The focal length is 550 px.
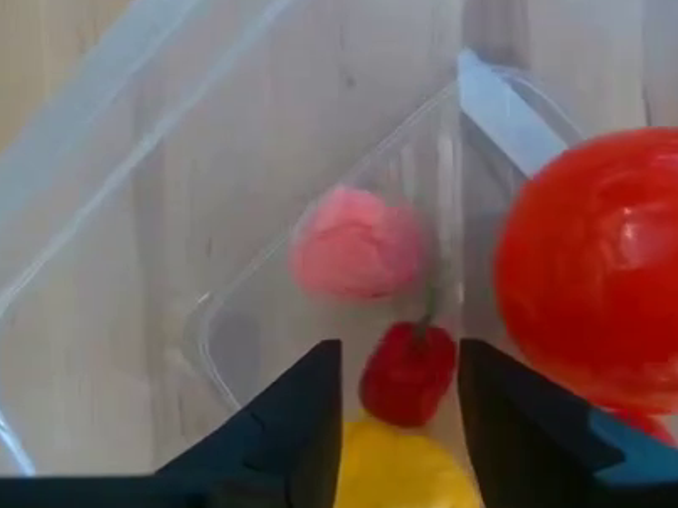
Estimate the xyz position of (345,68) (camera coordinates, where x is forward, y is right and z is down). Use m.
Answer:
(0.142, 0.002, -0.048)

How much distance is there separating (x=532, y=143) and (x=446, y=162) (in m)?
0.02

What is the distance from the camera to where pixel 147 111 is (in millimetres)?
161

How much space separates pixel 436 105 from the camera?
136 millimetres

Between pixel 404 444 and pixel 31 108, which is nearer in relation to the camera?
pixel 404 444

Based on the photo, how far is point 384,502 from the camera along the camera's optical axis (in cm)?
11.3

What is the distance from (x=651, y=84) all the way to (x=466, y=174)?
1.79 inches

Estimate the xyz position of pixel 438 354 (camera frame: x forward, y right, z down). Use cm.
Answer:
(12.3, 2.3, 2.3)

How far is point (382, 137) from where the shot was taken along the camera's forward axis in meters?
0.14

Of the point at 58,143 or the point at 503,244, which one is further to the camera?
the point at 58,143

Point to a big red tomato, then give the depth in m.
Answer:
(656, 268), 0.089 m

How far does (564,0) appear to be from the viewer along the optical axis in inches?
4.97

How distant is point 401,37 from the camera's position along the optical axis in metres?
0.14

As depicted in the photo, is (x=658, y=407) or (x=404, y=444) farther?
(x=404, y=444)

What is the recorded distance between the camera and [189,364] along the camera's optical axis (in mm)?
154

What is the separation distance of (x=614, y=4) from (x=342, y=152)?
0.07 metres

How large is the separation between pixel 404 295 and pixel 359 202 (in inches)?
1.09

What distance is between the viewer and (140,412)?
15.8 cm
